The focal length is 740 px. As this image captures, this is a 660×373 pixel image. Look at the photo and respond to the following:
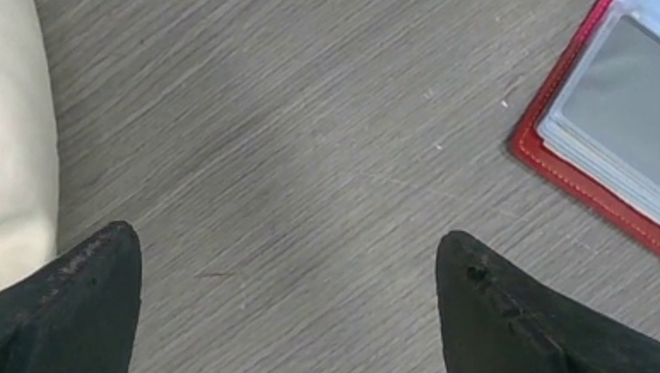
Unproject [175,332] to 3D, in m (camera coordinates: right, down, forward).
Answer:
(-0.066, 0.062, 0.314)

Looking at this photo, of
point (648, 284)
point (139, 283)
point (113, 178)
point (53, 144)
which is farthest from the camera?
point (648, 284)

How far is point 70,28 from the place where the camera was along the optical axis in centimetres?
30.5

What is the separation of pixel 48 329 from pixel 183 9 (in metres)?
0.237

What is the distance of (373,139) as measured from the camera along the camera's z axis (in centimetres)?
31.8

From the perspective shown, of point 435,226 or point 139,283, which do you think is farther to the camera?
point 435,226

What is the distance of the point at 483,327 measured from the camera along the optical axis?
111 millimetres

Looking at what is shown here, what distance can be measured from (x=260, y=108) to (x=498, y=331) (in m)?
0.223

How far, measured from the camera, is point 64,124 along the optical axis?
0.306 m

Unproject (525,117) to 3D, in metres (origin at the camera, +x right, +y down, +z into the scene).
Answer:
(0.083, -0.030, 0.319)

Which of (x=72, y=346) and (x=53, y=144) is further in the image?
(x=53, y=144)

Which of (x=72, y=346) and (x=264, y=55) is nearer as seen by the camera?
(x=72, y=346)

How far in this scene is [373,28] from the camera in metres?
0.316

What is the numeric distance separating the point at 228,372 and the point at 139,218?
7.5cm

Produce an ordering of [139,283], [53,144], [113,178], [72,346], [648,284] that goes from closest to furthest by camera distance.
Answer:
1. [72,346]
2. [139,283]
3. [53,144]
4. [113,178]
5. [648,284]

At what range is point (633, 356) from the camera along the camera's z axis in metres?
0.083

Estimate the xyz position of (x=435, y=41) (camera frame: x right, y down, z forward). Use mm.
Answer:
(45, -62, 318)

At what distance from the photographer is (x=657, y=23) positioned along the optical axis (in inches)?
12.49

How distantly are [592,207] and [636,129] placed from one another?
0.124ft

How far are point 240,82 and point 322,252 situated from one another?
0.080m

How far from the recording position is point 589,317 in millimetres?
98

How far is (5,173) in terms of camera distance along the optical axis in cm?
24.6

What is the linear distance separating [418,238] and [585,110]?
8.8 cm
